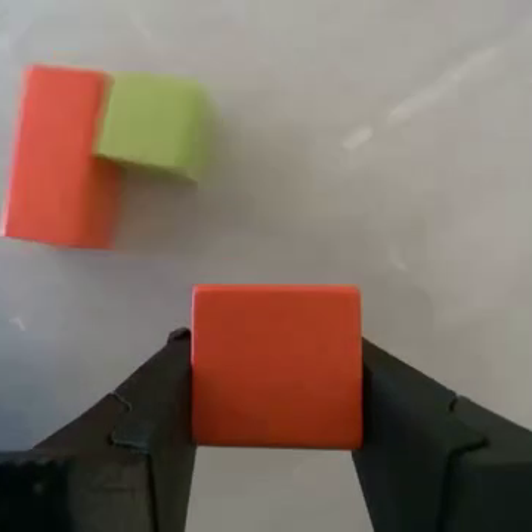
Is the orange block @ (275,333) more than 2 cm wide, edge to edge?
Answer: Yes.
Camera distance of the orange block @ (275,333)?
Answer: About 8.6 cm.
